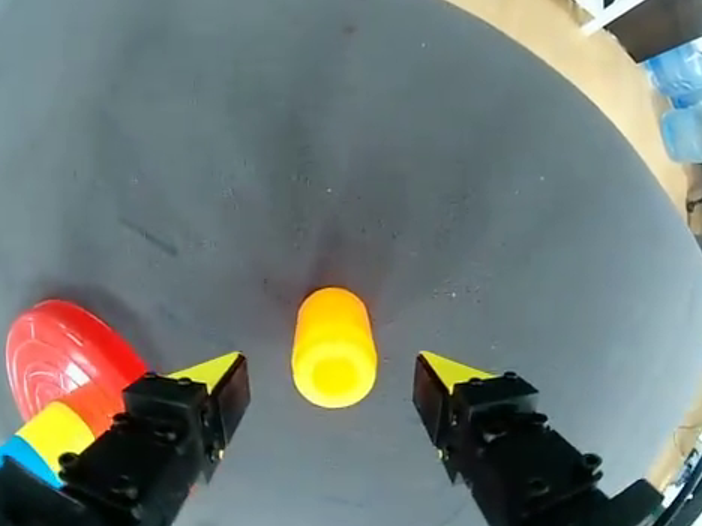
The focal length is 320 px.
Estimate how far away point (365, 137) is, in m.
0.14
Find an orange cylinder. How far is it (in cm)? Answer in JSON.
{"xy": [335, 352], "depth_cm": 10.6}
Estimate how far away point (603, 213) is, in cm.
15.2
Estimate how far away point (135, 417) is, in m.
0.06
